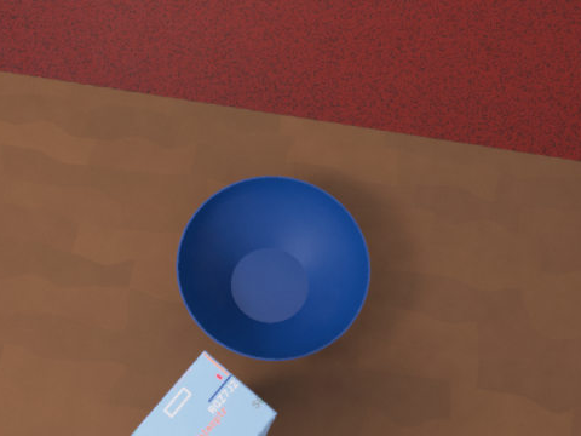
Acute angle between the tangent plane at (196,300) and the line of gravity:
31°
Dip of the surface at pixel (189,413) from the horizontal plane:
0°
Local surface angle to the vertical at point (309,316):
46°
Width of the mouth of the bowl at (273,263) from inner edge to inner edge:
12 cm
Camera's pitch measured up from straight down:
23°
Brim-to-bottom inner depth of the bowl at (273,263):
5 cm
